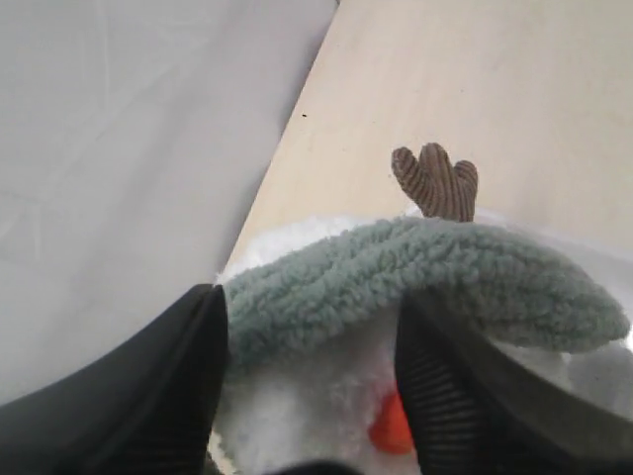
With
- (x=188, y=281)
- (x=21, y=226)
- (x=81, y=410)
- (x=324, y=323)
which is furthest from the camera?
(x=188, y=281)

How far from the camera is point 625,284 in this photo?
258 millimetres

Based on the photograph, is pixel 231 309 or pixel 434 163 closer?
pixel 231 309

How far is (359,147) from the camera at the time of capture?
1.472 feet

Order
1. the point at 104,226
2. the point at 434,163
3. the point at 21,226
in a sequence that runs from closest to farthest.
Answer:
the point at 434,163 → the point at 21,226 → the point at 104,226

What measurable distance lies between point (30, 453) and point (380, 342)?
0.095 metres

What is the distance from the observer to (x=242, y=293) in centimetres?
13.1

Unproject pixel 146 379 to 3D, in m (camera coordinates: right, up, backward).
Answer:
(-0.025, -0.025, -0.073)

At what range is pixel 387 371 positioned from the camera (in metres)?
0.133

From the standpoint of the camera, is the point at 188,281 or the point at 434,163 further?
the point at 188,281

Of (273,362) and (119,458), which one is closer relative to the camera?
(119,458)

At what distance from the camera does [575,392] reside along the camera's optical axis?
0.814ft

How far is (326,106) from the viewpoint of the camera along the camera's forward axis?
513mm

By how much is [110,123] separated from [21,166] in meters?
0.078

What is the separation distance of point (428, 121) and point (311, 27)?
250 millimetres

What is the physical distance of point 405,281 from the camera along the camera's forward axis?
122mm

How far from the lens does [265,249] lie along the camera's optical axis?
0.545 ft

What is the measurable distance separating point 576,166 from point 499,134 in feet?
0.209

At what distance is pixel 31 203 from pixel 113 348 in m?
0.137

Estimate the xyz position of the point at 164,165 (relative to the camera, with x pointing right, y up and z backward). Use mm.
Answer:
(-137, 45, -447)

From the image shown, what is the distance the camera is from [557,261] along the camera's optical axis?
0.158 metres

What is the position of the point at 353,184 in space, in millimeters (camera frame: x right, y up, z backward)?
(34, 27, -429)

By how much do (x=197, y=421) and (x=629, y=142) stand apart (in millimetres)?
303
